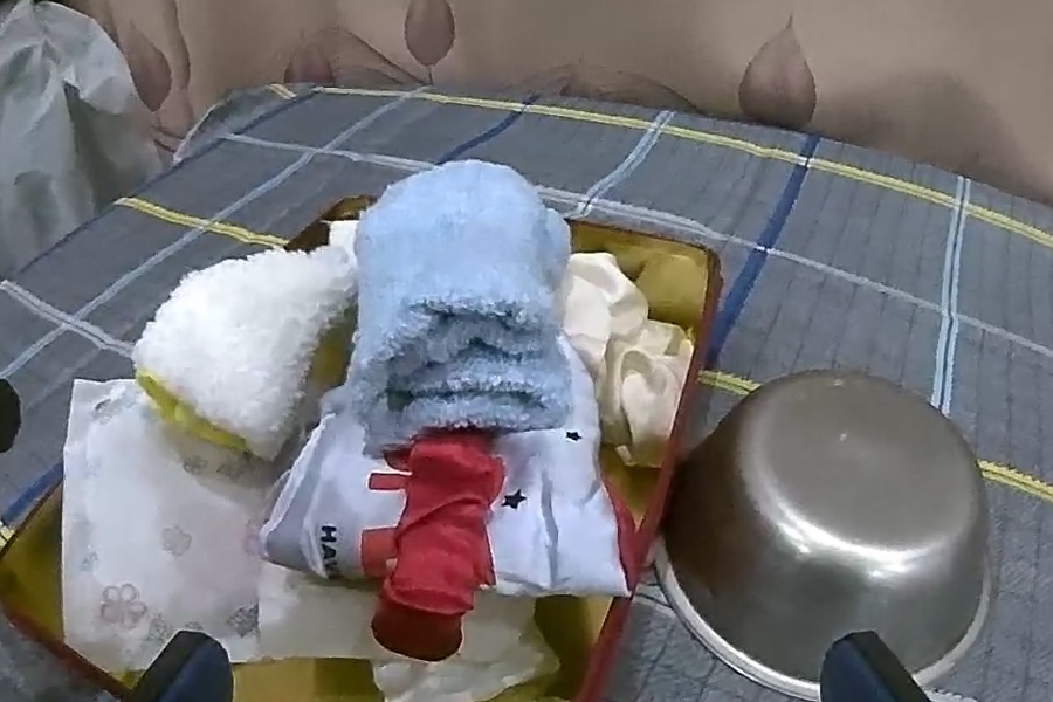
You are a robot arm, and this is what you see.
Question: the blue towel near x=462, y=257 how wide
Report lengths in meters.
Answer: 0.049 m.

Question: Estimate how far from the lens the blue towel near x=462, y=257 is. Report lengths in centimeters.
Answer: 16.9 cm.

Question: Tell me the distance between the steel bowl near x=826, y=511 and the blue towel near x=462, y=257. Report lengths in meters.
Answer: 0.121 m.

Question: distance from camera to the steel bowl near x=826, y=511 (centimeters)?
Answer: 19.0 cm.

